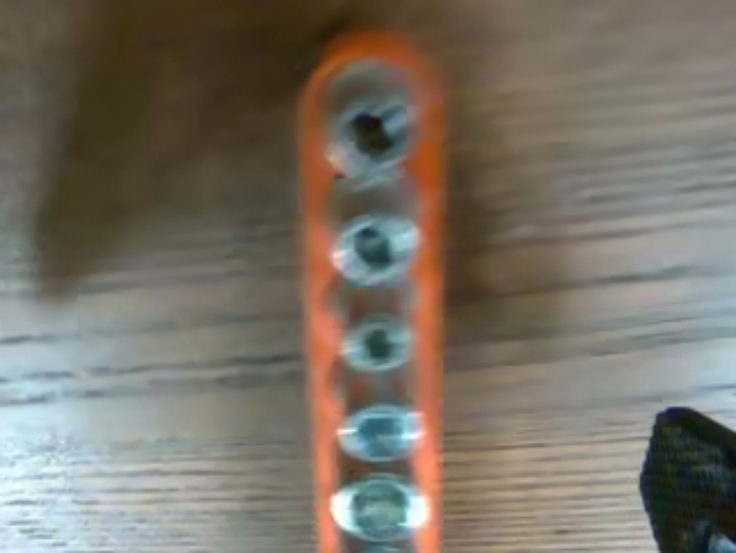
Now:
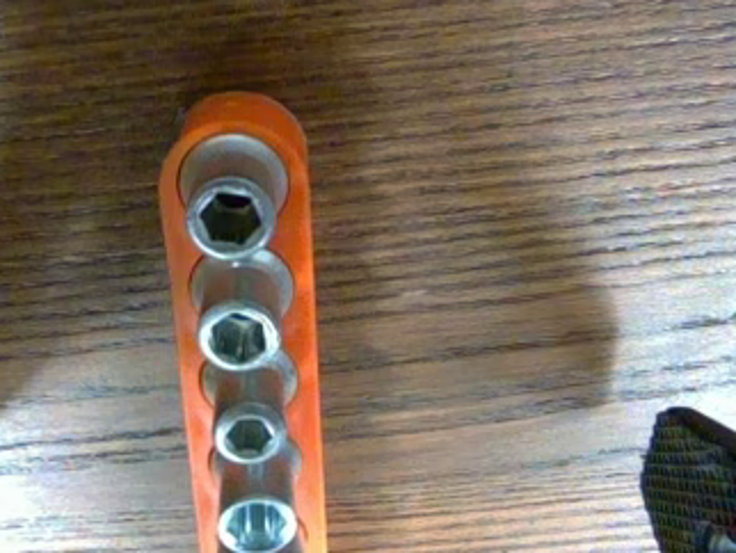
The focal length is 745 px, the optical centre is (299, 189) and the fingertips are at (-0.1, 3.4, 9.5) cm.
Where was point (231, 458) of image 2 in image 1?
[357, 367]
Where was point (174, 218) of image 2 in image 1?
[312, 139]
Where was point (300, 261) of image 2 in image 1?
[428, 184]
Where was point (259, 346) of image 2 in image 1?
[387, 261]
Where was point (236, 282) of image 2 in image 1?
[368, 201]
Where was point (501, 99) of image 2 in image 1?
[615, 37]
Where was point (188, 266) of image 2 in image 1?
[321, 188]
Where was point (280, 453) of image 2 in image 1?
[401, 366]
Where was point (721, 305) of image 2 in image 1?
out of view
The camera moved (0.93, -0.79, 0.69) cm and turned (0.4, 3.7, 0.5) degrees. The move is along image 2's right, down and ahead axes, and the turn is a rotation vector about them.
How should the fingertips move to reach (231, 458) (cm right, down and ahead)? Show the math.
In image 1: (357, 367)
Lens distortion: small
Without the rotation = (357, 367) rotated by (-0.4, -3.7, -0.5) degrees = (310, 372)
Shift in y = 372 - 458 = -86 px
Pixels from centre = 372 - 189 = 183 px
Depth = (focal length × move down - pixels from centre × move ahead) / shift = (745 × (-0.79) - 183 × 0.69) / (-86) = (-588.55 - 126.27) / (-86) = -714.82 / (-86) = 8.3 cm
Right of the camera = (x - centre x) × depth / focal length = (231 - 299) × 8.3 / 745 = -0.8 cm
Down from the camera = (y - centre y) × depth / focal length = (458 - 189) × 8.3 / 745 = 3.0 cm
From the fingertips = (right, down, depth) - fingertips = (-0.8, 3.0, 8.3) - (-0.1, 3.4, 9.5) = (-0.7, -0.4, -1.2) cm
Between the fingers? yes
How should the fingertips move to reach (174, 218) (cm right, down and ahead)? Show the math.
In image 1: (312, 139)
Lens distortion: small
Without the rotation = (312, 139) rotated by (-0.4, -3.7, -0.5) degrees = (263, 144)
Shift in x = 263 - 174 = 89 px
Pixels from centre = 263 - 299 = -36 px
Depth = (focal length × move right - pixels from centre × move ahead) / shift = (745 × 0.93 - (-36) × 0.69) / 89 = (692.85 - (-24.84)) / 89 = 717.69 / 89 = 8.1 cm
Right of the camera = (x - centre x) × depth / focal length = (174 - 299) × 8.1 / 745 = -1.4 cm
Down from the camera = (y - centre y) × depth / focal length = (218 - 189) × 8.1 / 745 = 0.3 cm
From the fingertips = (right, down, depth) - fingertips = (-1.4, 0.3, 8.1) - (-0.1, 3.4, 9.5) = (-1.3, -3.1, -1.4) cm
Between the fingers? no
